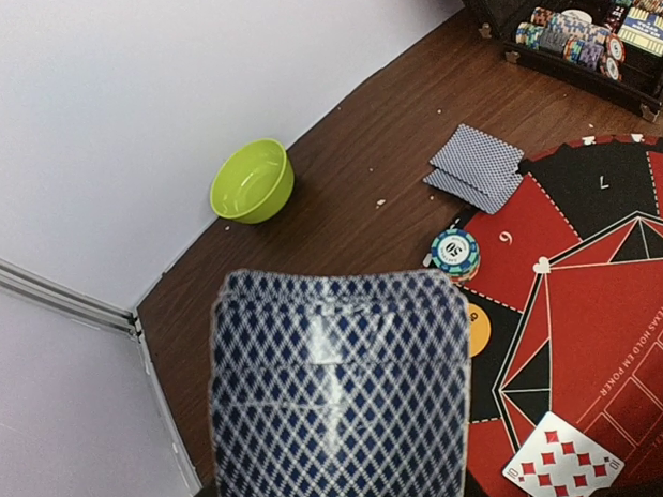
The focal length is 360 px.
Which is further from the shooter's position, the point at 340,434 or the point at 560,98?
the point at 560,98

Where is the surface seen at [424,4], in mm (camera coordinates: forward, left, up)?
(439, -135, 362)

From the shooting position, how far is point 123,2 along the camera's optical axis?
0.878ft

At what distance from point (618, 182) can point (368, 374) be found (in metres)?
0.349

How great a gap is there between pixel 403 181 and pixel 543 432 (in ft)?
0.915

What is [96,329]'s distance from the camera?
462 mm

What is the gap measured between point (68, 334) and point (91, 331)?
0.046 metres

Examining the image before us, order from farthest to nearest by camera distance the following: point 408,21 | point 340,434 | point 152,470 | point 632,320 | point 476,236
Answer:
point 408,21, point 152,470, point 476,236, point 632,320, point 340,434

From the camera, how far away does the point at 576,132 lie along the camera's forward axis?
307mm

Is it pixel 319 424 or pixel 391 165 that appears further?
pixel 391 165

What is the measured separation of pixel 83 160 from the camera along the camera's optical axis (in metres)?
0.351

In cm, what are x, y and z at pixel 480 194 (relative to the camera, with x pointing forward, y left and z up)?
(32.3, -14.2, 5.2)

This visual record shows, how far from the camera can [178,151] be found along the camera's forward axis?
41.7 cm

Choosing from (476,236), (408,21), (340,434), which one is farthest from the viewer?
(408,21)

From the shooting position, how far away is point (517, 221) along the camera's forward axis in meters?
0.301

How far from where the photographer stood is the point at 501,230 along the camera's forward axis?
0.305m

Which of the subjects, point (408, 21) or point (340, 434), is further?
point (408, 21)

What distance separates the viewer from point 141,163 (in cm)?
40.0

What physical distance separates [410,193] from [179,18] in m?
0.317

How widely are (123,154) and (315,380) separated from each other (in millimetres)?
429

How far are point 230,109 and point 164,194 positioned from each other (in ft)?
0.463

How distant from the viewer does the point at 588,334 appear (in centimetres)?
23.5

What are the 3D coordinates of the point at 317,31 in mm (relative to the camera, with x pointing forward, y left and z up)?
(403, 19, 276)
